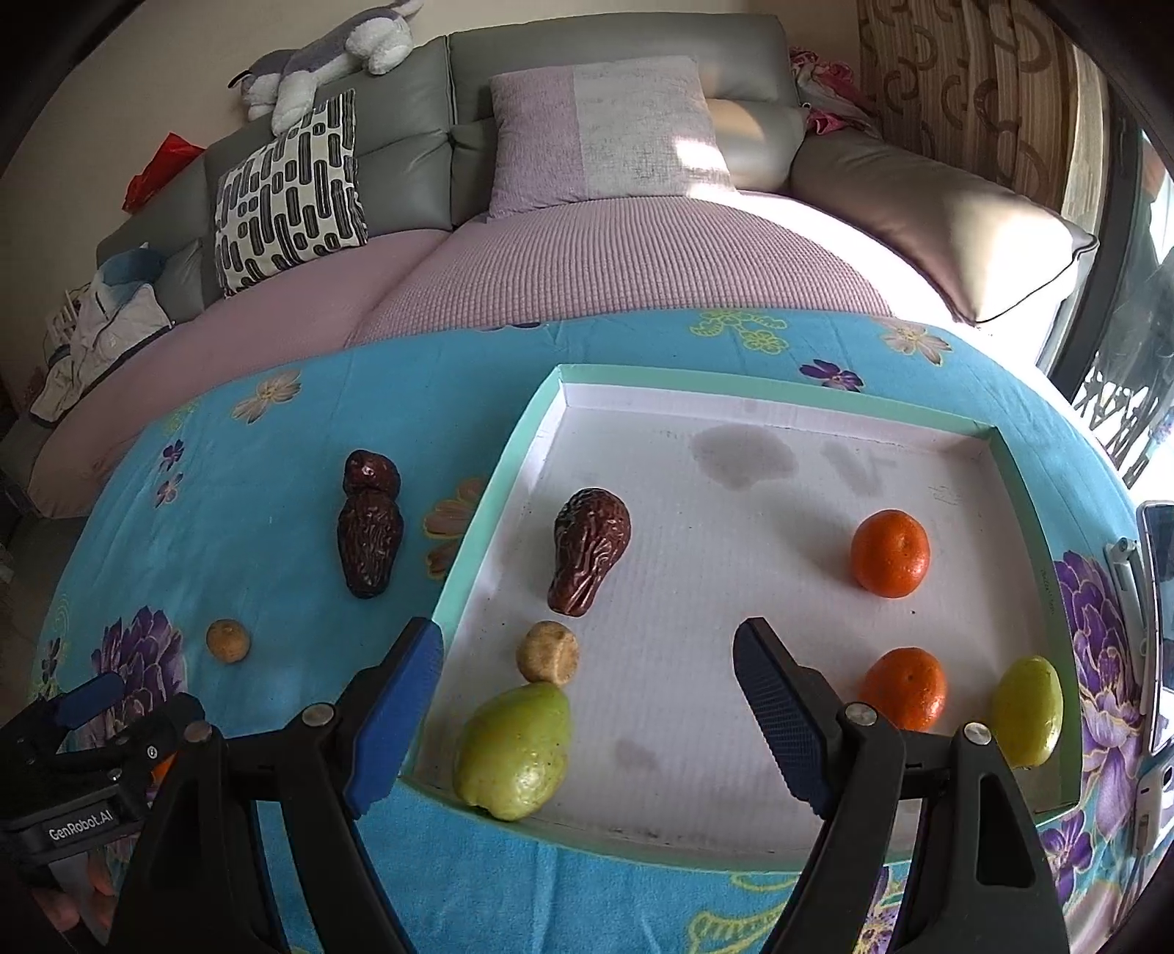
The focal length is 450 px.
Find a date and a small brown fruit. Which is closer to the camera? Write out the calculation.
Date: at (589, 550), depth ≈ 17.9 cm
Small brown fruit: at (547, 654), depth ≈ 15.8 cm
Comparison: 15.8 < 17.9
Closer: small brown fruit
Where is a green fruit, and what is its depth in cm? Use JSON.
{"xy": [514, 749], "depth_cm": 12.5}
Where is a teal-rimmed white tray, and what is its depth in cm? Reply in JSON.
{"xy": [722, 563], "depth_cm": 19.7}
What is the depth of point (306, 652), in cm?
18.9
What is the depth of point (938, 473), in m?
0.212
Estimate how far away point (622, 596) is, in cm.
19.3
